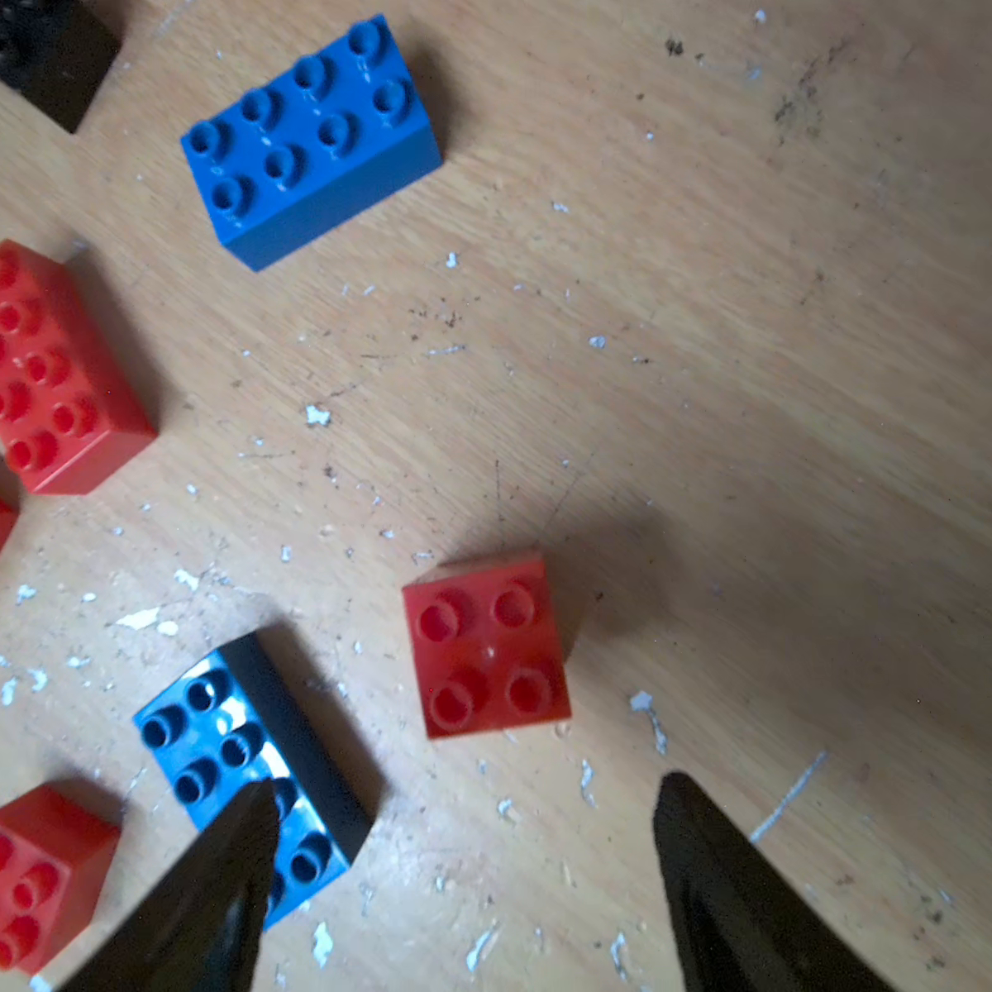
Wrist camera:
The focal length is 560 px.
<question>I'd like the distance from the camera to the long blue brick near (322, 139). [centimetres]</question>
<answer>14.0 cm</answer>
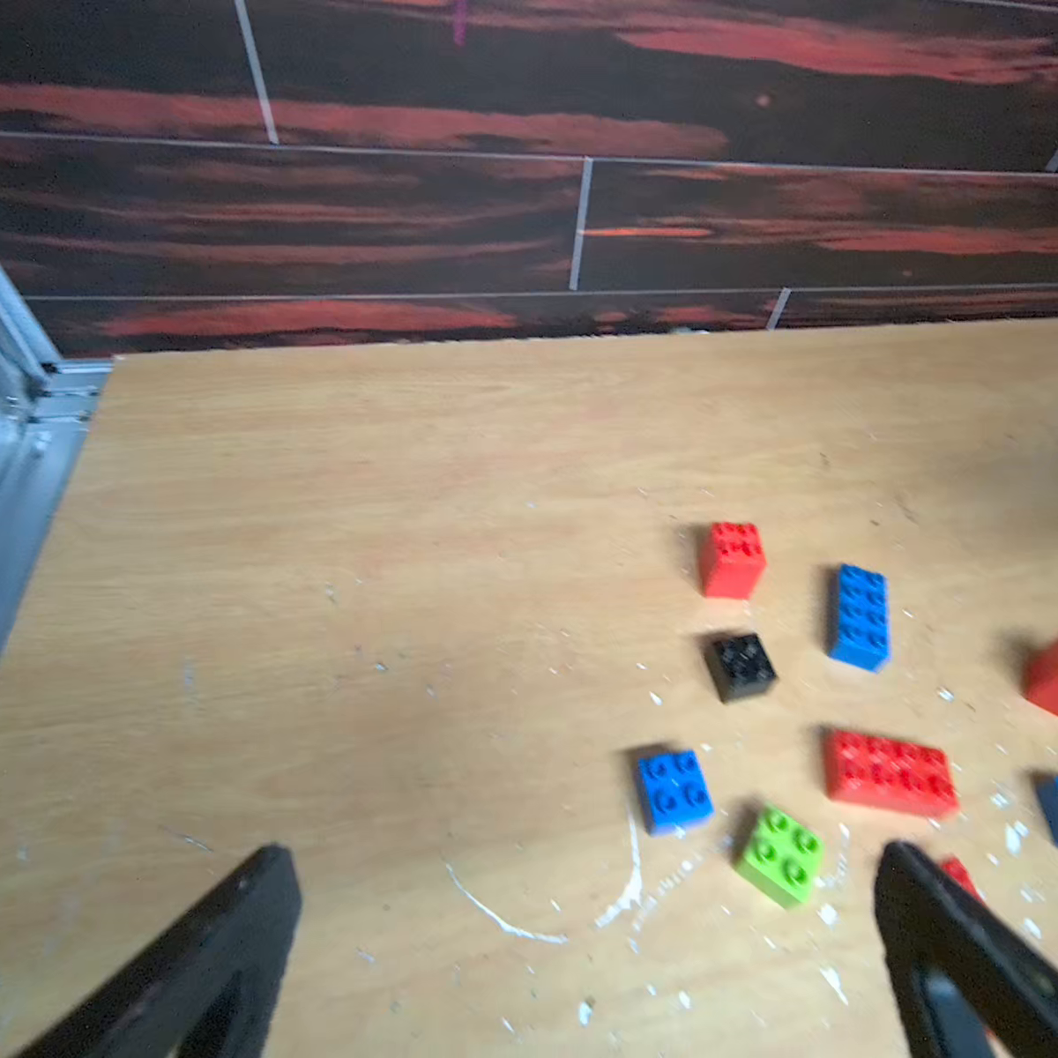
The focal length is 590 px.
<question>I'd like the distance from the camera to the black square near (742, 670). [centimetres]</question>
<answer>35.1 cm</answer>
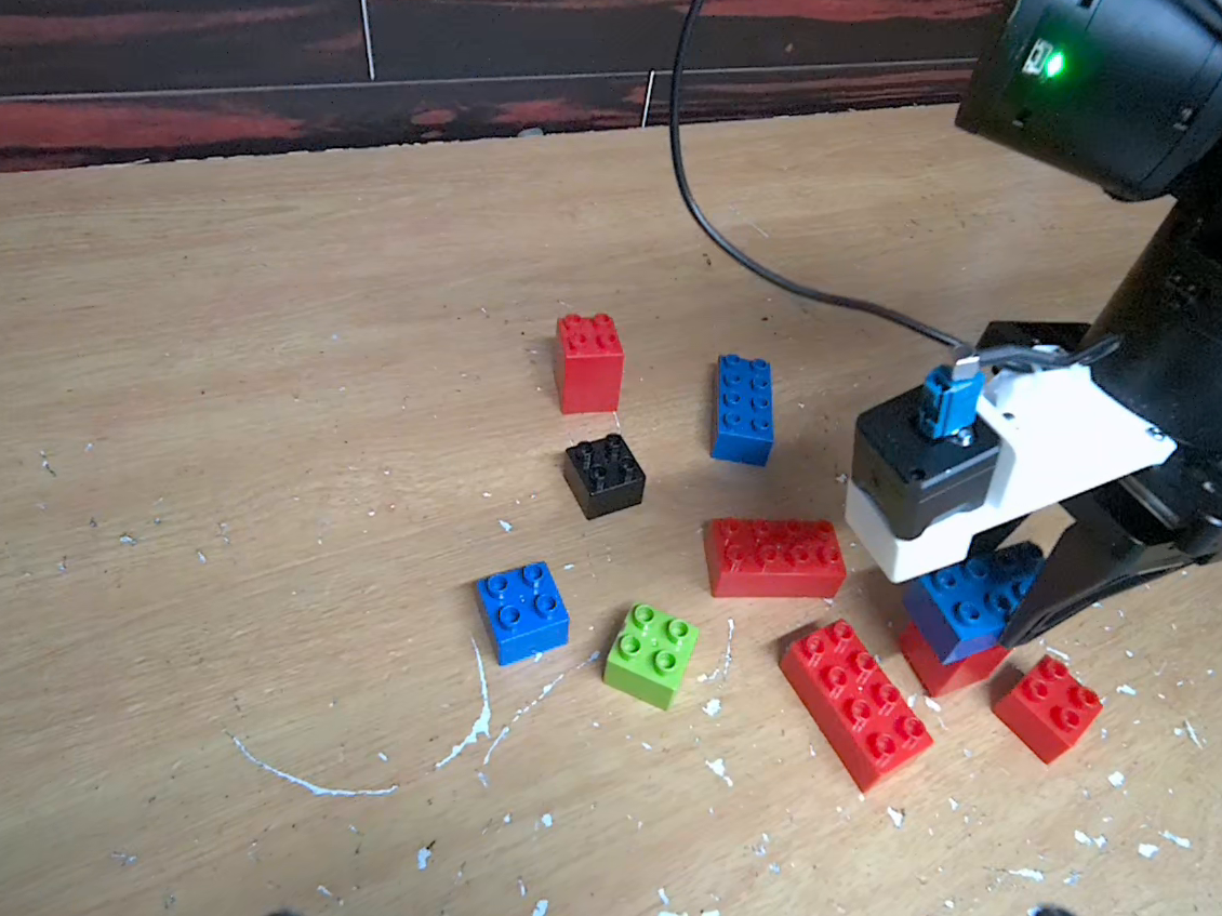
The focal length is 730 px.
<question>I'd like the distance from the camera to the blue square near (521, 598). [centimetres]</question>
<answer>31.3 cm</answer>
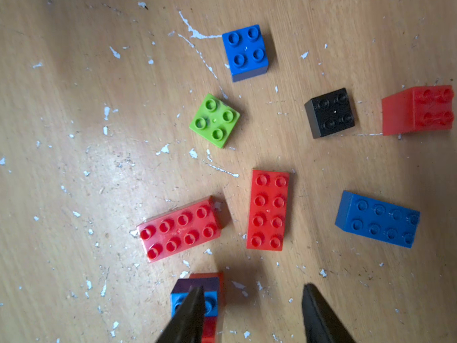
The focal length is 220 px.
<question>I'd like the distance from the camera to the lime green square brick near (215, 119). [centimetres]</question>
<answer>18.3 cm</answer>
